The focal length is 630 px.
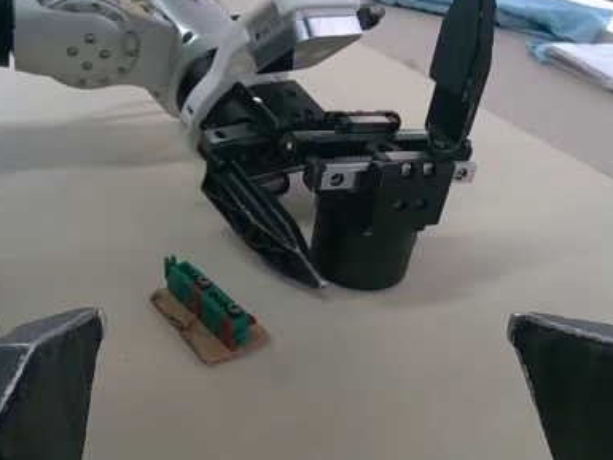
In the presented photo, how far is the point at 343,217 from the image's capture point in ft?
0.887

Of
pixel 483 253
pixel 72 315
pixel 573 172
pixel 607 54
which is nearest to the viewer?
pixel 72 315

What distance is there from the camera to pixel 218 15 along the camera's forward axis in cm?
34.4

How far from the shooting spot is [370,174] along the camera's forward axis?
0.257 m

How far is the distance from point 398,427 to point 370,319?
0.060 m

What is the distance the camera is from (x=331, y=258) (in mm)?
282

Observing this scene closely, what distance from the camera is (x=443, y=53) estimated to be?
0.861 feet

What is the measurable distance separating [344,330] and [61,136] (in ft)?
0.756

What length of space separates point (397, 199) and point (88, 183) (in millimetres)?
175

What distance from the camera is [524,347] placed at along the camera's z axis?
101 mm

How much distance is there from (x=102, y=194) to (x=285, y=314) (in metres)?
0.132

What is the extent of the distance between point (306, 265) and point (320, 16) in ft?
0.347

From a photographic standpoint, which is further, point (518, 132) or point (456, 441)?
point (518, 132)

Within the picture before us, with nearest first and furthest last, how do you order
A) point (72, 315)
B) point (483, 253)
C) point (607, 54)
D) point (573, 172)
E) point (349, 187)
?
point (72, 315) → point (349, 187) → point (483, 253) → point (573, 172) → point (607, 54)

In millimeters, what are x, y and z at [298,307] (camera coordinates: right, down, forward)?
(-3, 34, 270)

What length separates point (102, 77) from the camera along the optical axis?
0.334 metres

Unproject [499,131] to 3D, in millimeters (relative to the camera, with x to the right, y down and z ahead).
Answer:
(138, -69, 460)

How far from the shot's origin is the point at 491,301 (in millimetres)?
287

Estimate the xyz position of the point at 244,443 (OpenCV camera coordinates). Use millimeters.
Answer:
(-21, 72, 205)

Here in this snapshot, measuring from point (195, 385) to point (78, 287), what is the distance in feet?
0.253

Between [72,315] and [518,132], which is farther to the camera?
[518,132]

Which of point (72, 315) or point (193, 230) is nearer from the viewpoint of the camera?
point (72, 315)

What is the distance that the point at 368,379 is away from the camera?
0.237m
